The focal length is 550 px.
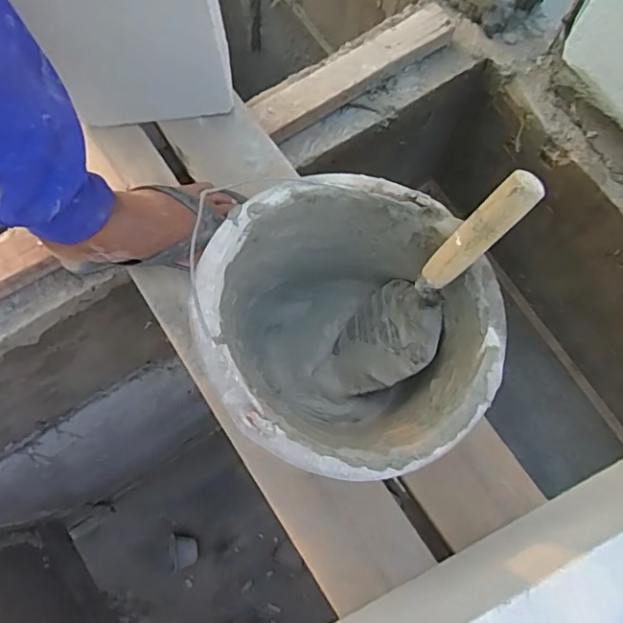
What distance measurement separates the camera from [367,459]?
40.8 centimetres

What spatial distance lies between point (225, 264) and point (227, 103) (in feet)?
0.99

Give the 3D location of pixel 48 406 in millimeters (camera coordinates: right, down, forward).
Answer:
(-446, 162, 930)

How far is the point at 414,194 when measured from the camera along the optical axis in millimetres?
476

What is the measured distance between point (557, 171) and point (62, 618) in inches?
62.50

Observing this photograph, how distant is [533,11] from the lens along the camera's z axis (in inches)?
34.34

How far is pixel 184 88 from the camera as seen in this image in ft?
2.08

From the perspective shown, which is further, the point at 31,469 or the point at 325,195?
the point at 31,469

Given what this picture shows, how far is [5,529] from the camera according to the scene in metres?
1.43

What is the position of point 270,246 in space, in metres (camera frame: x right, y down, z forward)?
(-0.038, -0.060, 0.508)

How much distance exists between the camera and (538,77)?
2.774 ft

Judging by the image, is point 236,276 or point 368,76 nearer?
point 236,276

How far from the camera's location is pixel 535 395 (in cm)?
129.6

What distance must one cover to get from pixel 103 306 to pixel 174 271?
192 millimetres

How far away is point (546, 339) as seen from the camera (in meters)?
1.08

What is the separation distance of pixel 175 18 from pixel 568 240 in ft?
2.17

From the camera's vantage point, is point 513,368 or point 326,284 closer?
point 326,284

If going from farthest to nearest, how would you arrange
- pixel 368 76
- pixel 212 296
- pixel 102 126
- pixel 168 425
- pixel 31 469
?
pixel 168 425 → pixel 31 469 → pixel 368 76 → pixel 102 126 → pixel 212 296

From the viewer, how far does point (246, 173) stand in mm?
668

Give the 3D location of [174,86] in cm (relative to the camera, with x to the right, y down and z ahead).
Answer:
(-15.6, -25.8, 62.9)

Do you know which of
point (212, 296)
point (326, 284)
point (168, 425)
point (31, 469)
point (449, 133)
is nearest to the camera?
point (212, 296)

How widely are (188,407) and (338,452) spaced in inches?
49.60

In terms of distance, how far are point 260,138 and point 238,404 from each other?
0.39m
